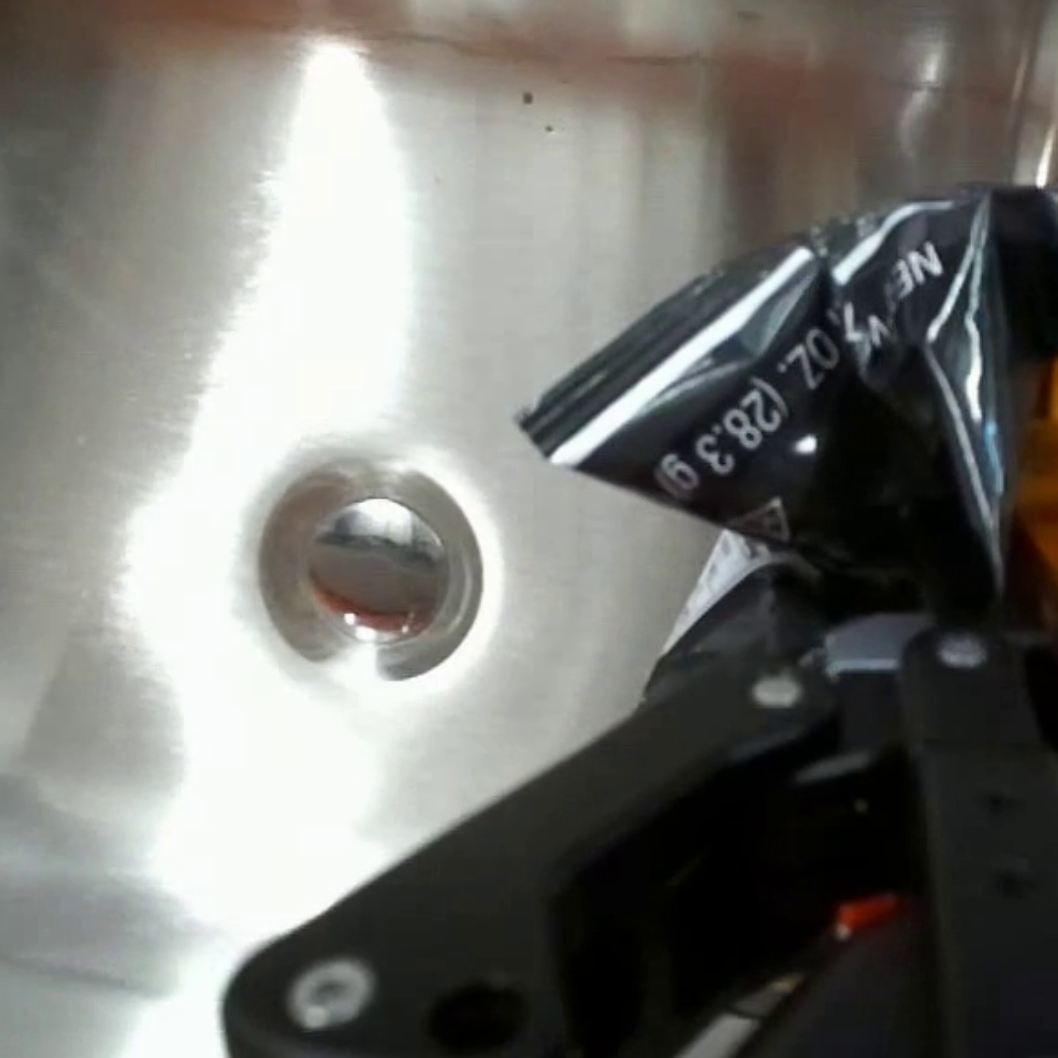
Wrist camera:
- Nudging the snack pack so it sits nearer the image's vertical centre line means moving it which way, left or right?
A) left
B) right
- A
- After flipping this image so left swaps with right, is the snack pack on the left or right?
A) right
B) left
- B
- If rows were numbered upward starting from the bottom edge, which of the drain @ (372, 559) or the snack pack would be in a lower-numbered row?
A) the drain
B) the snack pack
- A
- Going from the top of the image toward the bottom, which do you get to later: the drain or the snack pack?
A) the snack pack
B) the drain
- B
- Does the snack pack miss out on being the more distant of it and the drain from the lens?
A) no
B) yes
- B
